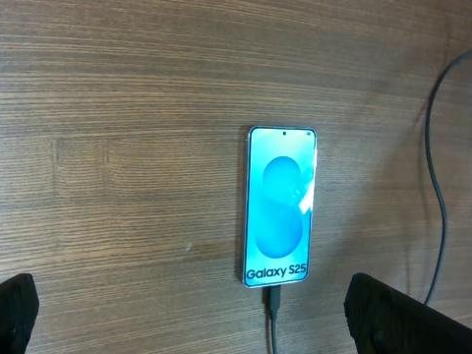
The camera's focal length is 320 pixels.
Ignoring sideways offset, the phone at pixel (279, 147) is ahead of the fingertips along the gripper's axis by 7.8 inches.
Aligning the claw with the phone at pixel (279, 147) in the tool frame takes 3.0 inches right and 1.1 inches down.
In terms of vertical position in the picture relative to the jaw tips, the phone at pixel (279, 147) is further up.
